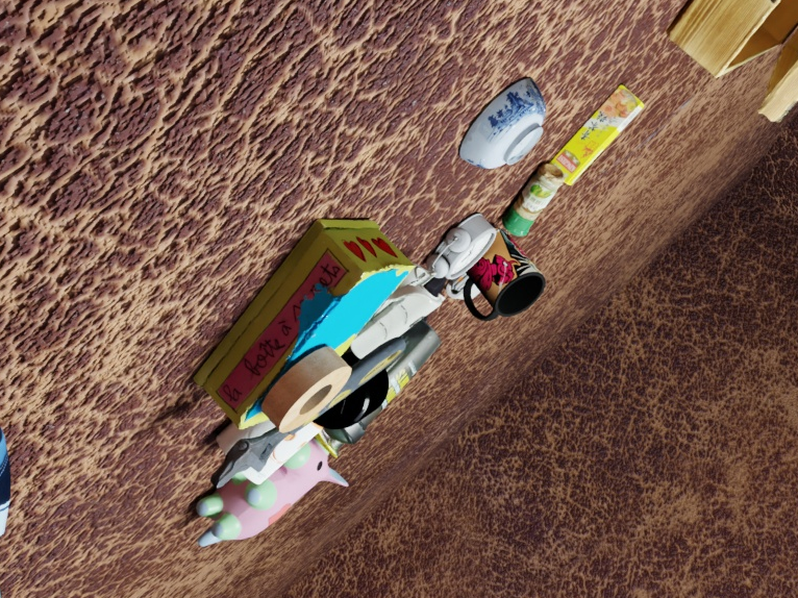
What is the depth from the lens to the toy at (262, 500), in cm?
136.8
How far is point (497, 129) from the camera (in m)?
1.002
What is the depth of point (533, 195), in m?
1.315
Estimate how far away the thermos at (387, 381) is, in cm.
134.6
